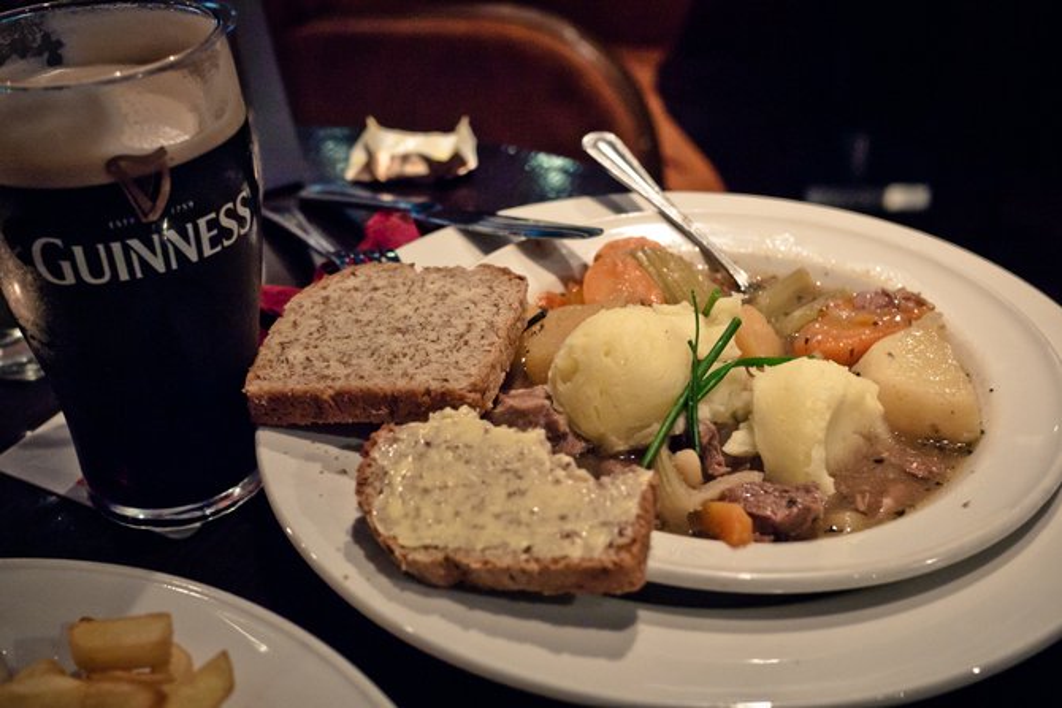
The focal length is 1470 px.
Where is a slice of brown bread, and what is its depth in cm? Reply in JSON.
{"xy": [503, 510], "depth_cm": 52.0}
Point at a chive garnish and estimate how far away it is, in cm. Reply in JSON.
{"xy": [702, 384], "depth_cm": 59.0}
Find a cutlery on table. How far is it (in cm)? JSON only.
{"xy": [447, 214], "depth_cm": 74.6}
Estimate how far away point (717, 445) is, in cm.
59.1
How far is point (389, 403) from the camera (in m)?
0.576
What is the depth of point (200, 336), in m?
0.556
